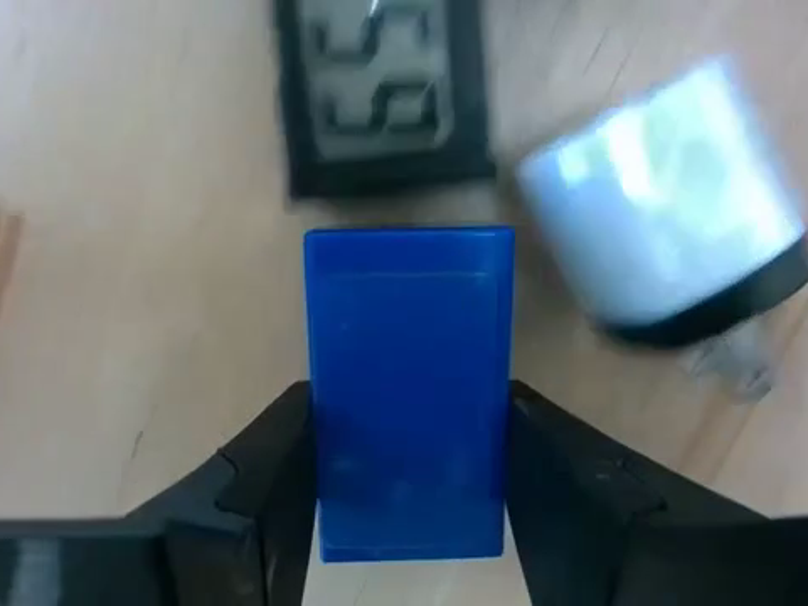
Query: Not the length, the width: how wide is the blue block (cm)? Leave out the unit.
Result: 3
